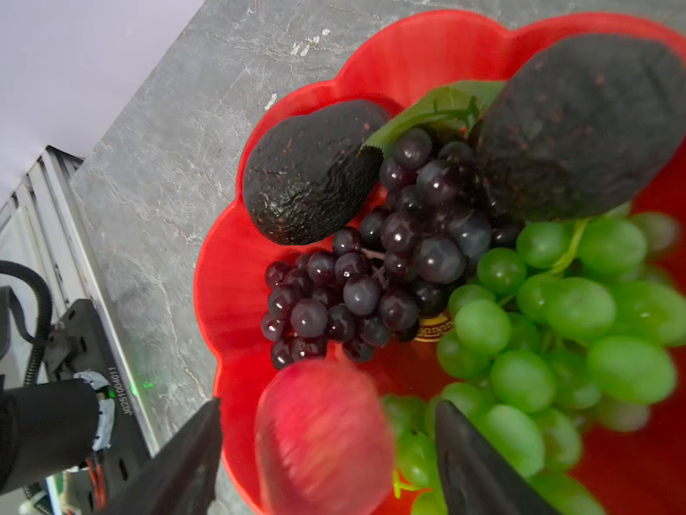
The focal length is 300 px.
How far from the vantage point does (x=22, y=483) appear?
186mm

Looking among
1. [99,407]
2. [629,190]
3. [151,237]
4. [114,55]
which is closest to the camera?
[629,190]

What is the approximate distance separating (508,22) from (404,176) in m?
0.14

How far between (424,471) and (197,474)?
0.293ft

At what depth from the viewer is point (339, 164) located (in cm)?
14.3

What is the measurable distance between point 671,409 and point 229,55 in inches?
14.35

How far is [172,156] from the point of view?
0.28 metres

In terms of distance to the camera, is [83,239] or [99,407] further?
[83,239]

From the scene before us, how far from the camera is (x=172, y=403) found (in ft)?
0.75

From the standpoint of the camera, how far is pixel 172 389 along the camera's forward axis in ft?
0.76

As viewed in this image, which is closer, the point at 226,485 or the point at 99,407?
the point at 226,485

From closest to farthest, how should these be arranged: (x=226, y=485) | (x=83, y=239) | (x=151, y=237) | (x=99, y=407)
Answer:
(x=226, y=485) < (x=99, y=407) < (x=151, y=237) < (x=83, y=239)

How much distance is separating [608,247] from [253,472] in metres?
0.17

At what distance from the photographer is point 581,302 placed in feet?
0.32

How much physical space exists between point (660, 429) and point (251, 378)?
0.17 m

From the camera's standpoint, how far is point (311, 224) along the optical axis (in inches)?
6.00

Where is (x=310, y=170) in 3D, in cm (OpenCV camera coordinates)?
(-1.6, -3.9, 14.0)

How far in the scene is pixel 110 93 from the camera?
0.36 meters

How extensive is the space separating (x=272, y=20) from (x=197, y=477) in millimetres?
318

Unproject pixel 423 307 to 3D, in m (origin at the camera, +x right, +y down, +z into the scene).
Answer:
(0.037, 0.021, 0.141)

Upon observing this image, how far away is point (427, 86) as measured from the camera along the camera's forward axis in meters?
0.17

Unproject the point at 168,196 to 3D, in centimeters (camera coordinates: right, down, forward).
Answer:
(-16.5, -5.4, 26.8)

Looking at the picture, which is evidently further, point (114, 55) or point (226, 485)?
point (114, 55)
